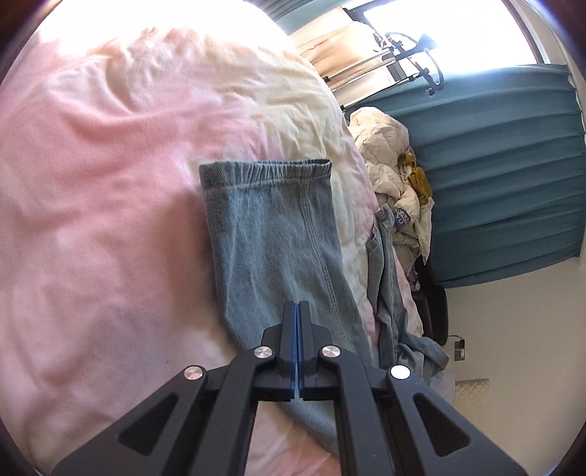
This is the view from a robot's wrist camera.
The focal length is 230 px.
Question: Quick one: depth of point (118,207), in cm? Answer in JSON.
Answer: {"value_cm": 10.5}

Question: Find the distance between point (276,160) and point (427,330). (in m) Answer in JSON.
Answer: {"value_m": 1.374}

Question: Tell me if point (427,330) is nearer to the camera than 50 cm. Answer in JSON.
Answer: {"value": false}

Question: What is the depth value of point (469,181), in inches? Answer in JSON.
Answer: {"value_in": 43.0}

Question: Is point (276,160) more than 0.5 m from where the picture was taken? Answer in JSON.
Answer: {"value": false}

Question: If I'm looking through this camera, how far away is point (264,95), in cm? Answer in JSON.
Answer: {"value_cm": 23.5}

